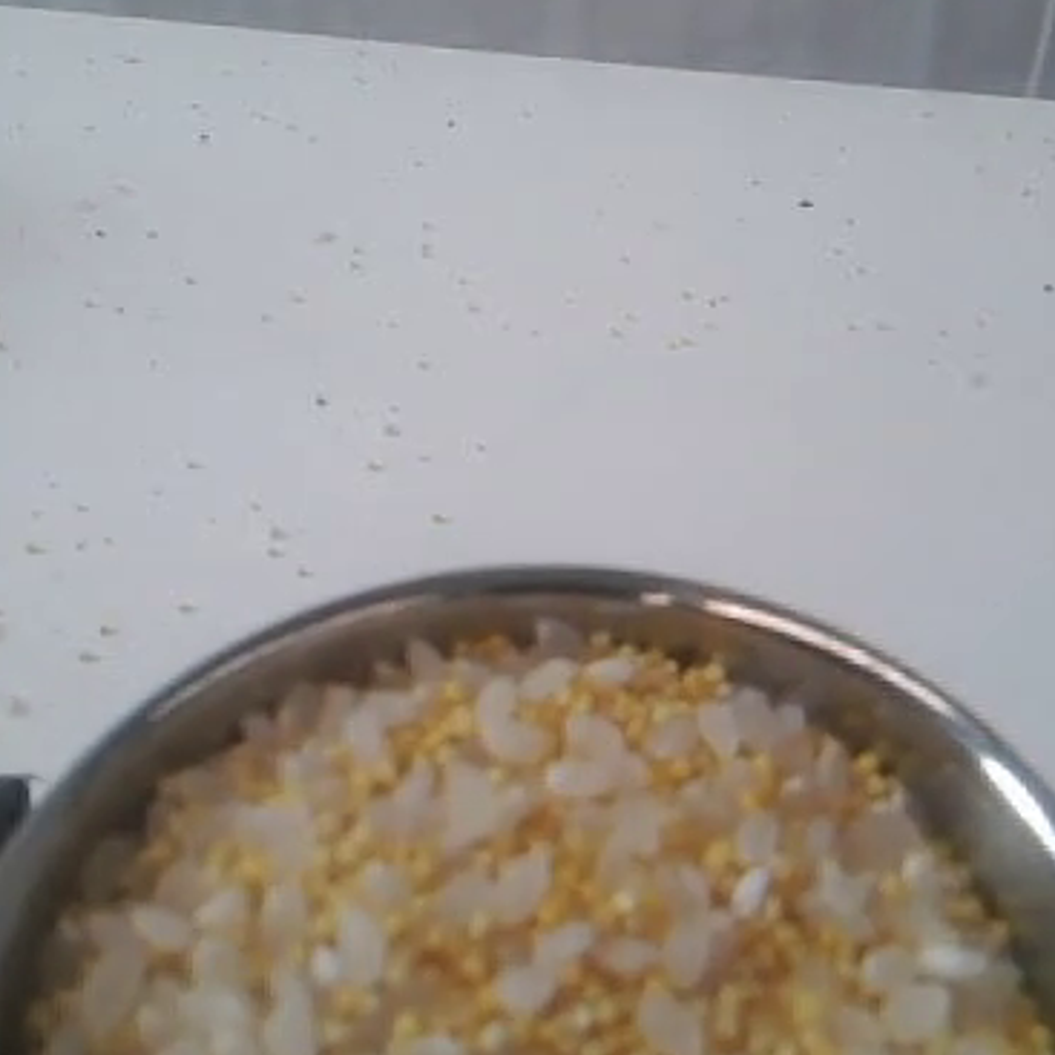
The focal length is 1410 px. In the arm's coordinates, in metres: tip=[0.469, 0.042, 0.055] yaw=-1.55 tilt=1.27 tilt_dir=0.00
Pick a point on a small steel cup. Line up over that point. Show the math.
Small steel cup: pixel (1042, 835)
Spot straight below the gripper: (577, 875)
Error right in the image ≈ 0.027 m
Error up in the image ≈ -0.017 m, ignoring height (the point only appears above the landing spot because of the viewpoint)
Image right, in the arm's axes = (cos(yaw), sin(yaw)) = (cos(-1.55), sin(-1.55)) = (0.021, -1.000)
Image up, in the arm's axes = (-sin(yaw), cos(yaw)) = (1.000, 0.021)
Move = error right × image right + error up × image up = 0.027 × (0.021, -1.000) + (-0.017) × (1.000, 0.021) = (-0.016, -0.027) m
Target = tip + move = (0.469, 0.042) + (-0.016, -0.027) = (0.453, 0.015) m
Distance to move = √((-0.016)² + (-0.027)²) = 0.031 m
Lined up before the move (within 0.02 m)? 0.031 ≥ 0.02, so no
